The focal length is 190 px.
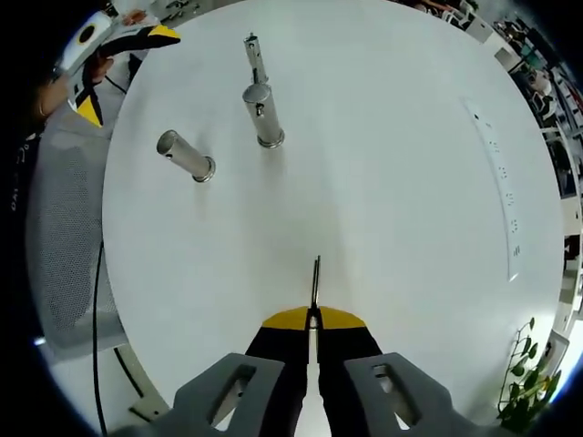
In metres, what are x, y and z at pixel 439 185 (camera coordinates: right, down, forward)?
(0.142, -0.039, 0.163)

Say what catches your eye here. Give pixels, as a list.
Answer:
- cotter [315,282]

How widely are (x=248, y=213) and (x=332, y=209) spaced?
0.233 ft

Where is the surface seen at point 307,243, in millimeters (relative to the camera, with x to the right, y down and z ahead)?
(3, 18, 158)

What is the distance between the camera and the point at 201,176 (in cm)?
15.7

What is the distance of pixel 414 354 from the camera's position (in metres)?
0.148

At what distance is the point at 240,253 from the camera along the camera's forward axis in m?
0.157

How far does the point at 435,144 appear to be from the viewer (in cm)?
16.8

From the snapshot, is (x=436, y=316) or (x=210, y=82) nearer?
(x=436, y=316)

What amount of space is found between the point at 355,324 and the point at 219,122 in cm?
20.9

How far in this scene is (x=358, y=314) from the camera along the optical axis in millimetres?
153

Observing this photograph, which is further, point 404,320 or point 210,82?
point 210,82

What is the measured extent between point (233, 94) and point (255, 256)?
17.7cm

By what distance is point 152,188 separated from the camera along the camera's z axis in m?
0.162

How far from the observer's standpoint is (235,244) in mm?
158

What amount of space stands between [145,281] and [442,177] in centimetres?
34.5

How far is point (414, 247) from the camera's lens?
158mm
